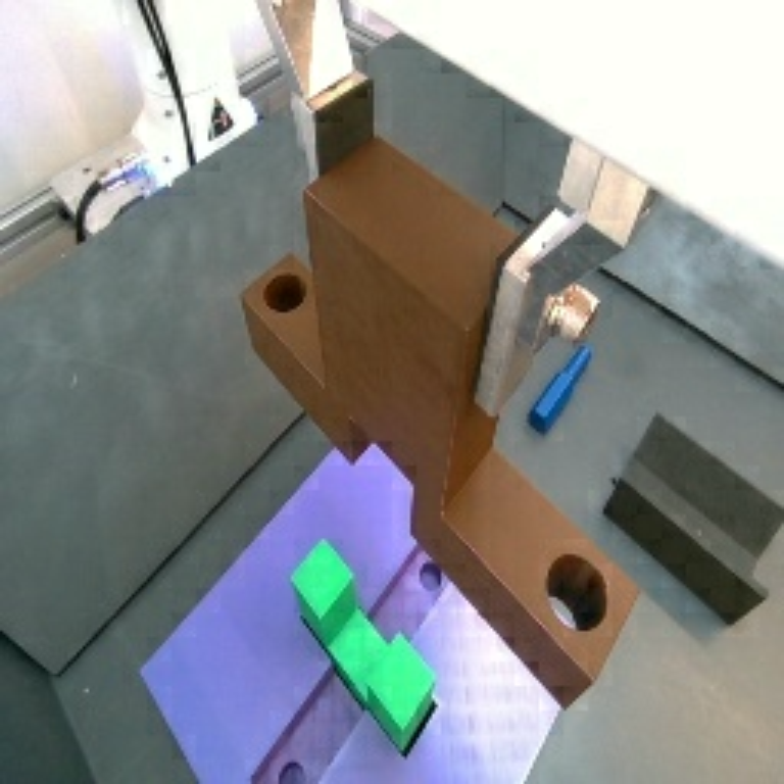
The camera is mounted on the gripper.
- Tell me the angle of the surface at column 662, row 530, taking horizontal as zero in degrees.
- 89 deg.
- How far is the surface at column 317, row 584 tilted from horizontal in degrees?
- 1 deg.
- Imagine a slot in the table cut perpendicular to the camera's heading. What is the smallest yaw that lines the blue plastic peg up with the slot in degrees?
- 47 deg.
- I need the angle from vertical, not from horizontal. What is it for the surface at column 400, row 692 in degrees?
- 89 deg.
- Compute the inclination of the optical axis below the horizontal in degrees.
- 52 deg.
